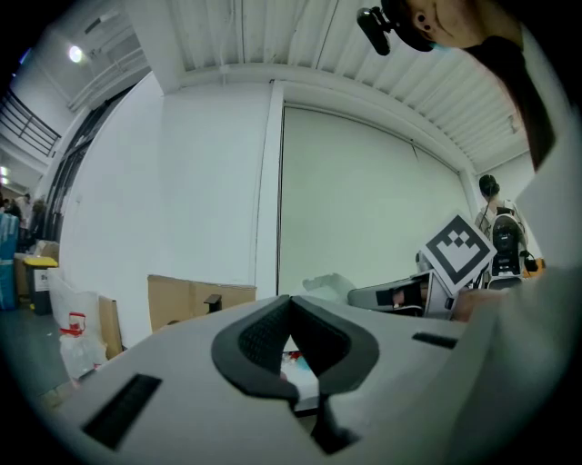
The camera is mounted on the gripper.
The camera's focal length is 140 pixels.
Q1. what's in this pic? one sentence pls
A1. A fisheye view past a dark gripper in a white-walled indoor space, with cardboard and bags on the left, a black-and-white marker on the right and part of a person at the top right.

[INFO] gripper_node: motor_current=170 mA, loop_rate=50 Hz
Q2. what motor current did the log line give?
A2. The logged motor current is 170 mA.

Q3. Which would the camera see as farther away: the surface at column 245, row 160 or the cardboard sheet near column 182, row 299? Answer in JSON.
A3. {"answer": "surface at column 245, row 160"}

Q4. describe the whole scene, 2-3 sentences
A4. It's a wide fisheye shot of a bright indoor space with tall white walls and a ribbed white ceiling, with the gripper's dark fingers at the bottom centre. On the left there are a bin with a yellow lid, white plastic bags and some cardboard. On the right there's a tilted black-and-white square marker, with part of a person's head and a dark sleeve above it.

